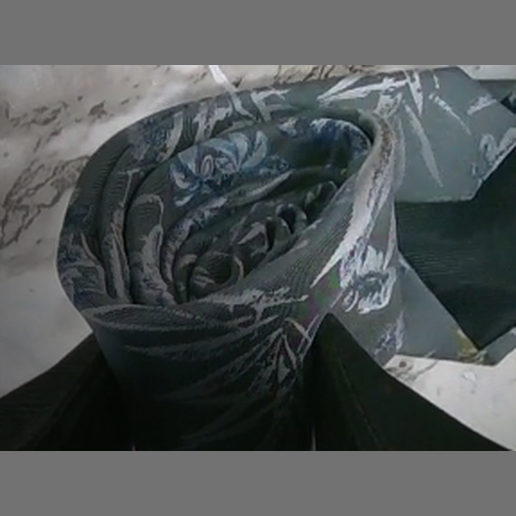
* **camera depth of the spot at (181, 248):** 14 cm.
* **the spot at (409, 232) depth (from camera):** 18 cm.
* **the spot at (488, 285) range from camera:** 19 cm.
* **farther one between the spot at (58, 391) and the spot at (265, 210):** The spot at (265, 210).
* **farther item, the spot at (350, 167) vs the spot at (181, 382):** The spot at (350, 167).
